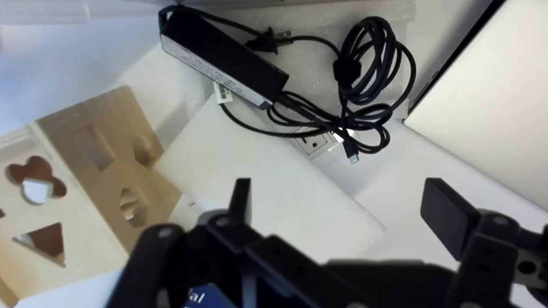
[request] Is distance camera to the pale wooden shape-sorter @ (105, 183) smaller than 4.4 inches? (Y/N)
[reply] N
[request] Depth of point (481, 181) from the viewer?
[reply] approximately 14.8 inches
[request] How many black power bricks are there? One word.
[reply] One
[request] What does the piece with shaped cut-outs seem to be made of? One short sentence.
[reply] It seems to be made of wood.
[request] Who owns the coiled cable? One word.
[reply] Unknown
